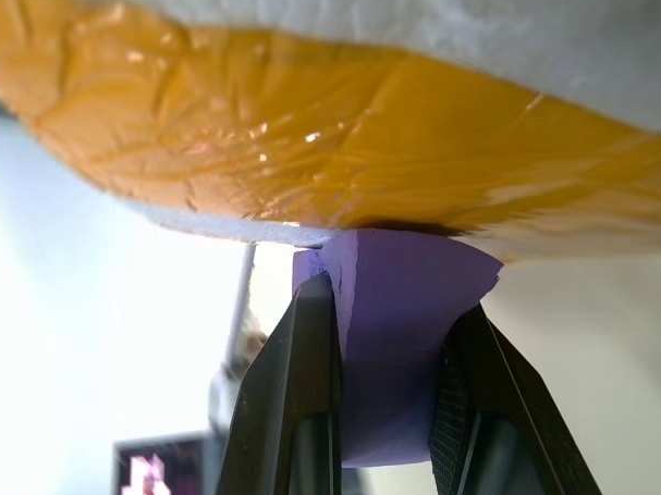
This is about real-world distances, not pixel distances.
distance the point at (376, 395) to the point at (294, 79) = 50 millimeters
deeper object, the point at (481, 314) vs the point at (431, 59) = the point at (481, 314)
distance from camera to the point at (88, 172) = 66 millimeters
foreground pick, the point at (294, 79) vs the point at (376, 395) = the point at (294, 79)
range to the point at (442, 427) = 70 millimeters
